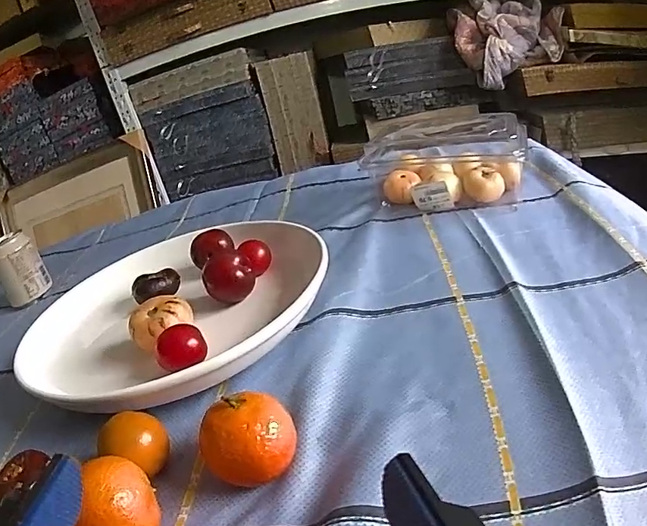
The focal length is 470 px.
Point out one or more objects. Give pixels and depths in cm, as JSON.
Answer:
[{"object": "plate", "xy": [72, 357], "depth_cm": 32.8}, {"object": "orange", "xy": [246, 438], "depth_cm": 18.9}]

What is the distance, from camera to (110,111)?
55.52 inches

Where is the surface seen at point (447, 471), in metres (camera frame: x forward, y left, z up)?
(0.188, -0.059, -0.089)

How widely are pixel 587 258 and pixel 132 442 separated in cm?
33.6

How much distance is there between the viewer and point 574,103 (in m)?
1.19

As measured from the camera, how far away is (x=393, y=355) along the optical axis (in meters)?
0.27

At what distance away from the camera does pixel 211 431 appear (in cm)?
19.3

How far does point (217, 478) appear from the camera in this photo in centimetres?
20.8

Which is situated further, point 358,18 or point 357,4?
point 358,18

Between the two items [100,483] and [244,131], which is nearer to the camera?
[100,483]

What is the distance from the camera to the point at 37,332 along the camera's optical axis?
1.098 feet

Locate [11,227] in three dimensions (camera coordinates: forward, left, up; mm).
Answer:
(1397, 1094, 168)

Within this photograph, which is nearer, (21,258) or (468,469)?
(468,469)

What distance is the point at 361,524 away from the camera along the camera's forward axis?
165 mm

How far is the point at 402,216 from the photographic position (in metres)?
0.46

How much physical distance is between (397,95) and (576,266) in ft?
3.58

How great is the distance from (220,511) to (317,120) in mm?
1321

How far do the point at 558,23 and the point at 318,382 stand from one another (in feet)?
4.40
